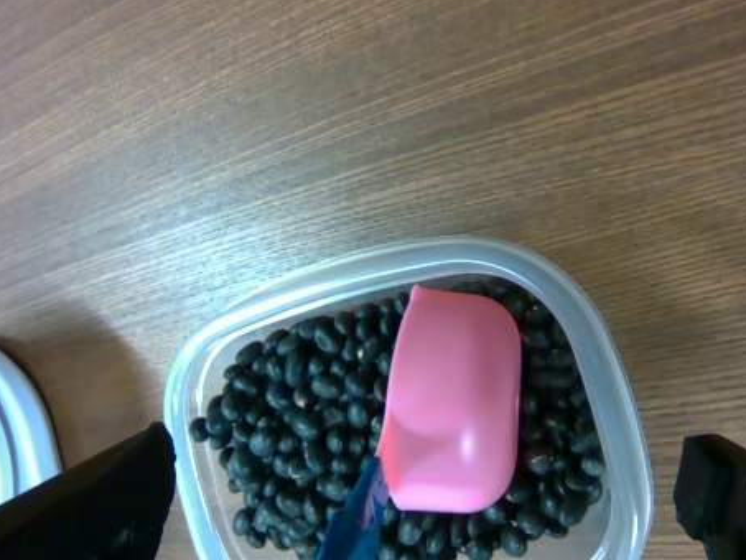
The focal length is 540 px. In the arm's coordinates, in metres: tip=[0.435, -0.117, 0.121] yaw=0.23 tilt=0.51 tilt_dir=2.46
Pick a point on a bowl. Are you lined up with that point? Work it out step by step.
Bowl: at (328, 287)
Going straight down, the gripper lands at: (515, 364)
Offset right in the image ≈ -0.061 m
Offset up in the image ≈ 0.024 m
Image right, in the arm's axes = (cos(yaw), sin(yaw)) = (cos(0.23), sin(0.23)) = (0.974, 0.228)
Image up, in the arm's axes = (-sin(yaw), cos(yaw)) = (-0.228, 0.974)
Move = offset right × image right + offset up × image up = -0.061 × (0.974, 0.228) + 0.024 × (-0.228, 0.974) = (-0.065, 0.009) m
Target = tip + move = (0.435, -0.117) + (-0.065, 0.009) = (0.370, -0.108) m
Length of the move = √((-0.065)² + 0.009²) = 0.066 m
Lined up (within 0.02 m)? 0.066 ≥ 0.02, so no
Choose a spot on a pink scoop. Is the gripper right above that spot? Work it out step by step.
Pink scoop: at (452, 409)
Going straight down, the gripper lands at: (515, 364)
Offset right in the image ≈ -0.015 m
Offset up in the image ≈ -0.010 m
Image right, in the arm's axes = (cos(yaw), sin(yaw)) = (cos(0.23), sin(0.23)) = (0.974, 0.228)
Image up, in the arm's axes = (-sin(yaw), cos(yaw)) = (-0.228, 0.974)
Move = offset right × image right + offset up × image up = -0.015 × (0.974, 0.228) + (-0.010) × (-0.228, 0.974) = (-0.012, -0.013) m
Target = tip + move = (0.435, -0.117) + (-0.012, -0.013) = (0.423, -0.130) m
Length of the move = √((-0.012)² + (-0.013)²) = 0.018 m
Lined up (within 0.02 m)? 0.018 < 0.02, so yes
